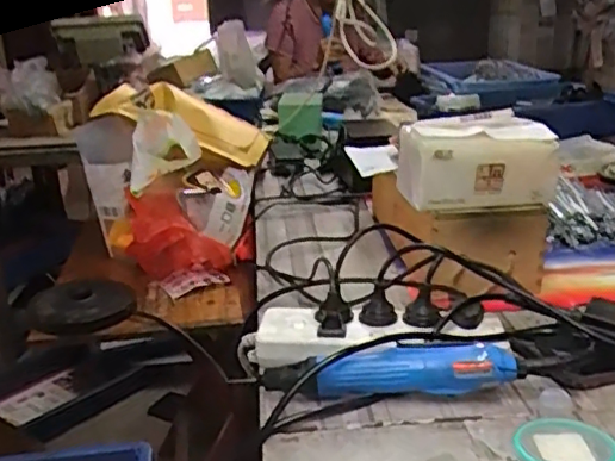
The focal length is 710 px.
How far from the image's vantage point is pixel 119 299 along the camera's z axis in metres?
0.955

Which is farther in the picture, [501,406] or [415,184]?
[415,184]

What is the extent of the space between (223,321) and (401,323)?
37.4 centimetres

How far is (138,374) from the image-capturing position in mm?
1686

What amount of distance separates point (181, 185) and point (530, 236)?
503 millimetres

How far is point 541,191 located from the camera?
0.726 m

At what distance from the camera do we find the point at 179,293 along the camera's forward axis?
3.285 ft

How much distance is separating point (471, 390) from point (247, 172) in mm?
592

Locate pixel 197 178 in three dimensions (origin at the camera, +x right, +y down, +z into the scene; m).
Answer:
(-0.159, -0.076, 1.021)

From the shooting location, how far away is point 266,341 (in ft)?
2.068

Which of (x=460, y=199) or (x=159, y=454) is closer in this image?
(x=460, y=199)

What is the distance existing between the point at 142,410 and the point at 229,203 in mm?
799

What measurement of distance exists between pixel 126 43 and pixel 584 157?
922mm

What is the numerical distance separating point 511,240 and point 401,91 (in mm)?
1039

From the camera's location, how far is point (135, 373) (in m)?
1.684

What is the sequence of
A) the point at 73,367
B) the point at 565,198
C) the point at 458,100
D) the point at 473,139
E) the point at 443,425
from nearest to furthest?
the point at 443,425 < the point at 473,139 < the point at 565,198 < the point at 458,100 < the point at 73,367

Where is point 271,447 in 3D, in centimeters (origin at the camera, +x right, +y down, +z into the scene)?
(-2.8, 16.5, 53.7)

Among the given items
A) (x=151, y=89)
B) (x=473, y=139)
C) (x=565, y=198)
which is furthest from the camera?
(x=151, y=89)

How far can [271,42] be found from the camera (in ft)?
5.597

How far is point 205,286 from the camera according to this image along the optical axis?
1.014 metres

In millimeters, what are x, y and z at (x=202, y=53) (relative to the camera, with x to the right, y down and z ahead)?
(-216, -363, 1450)

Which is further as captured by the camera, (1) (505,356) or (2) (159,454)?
(2) (159,454)

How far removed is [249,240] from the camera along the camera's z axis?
101.6 cm
